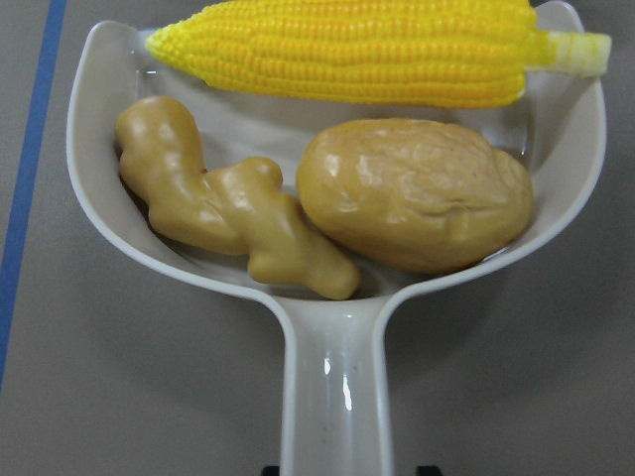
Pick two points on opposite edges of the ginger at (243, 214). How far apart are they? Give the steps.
True size ≈ 12.6 cm
Opposite edges: (116, 135), (357, 285)
Apparent size = sqrt((357 - 116)^2 + (285 - 135)^2) = 284 px
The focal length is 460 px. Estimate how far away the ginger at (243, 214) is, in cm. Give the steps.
Depth = focal length * true size / apparent size = 460 * 12.6 / 284 = 20.4 cm
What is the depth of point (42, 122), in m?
0.25
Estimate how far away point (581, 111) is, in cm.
19.3
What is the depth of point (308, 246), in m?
0.18
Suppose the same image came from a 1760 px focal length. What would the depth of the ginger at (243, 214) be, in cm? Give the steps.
Depth = focal length * true size / apparent size = 1760 * 12.6 / 284 = 78.1 cm
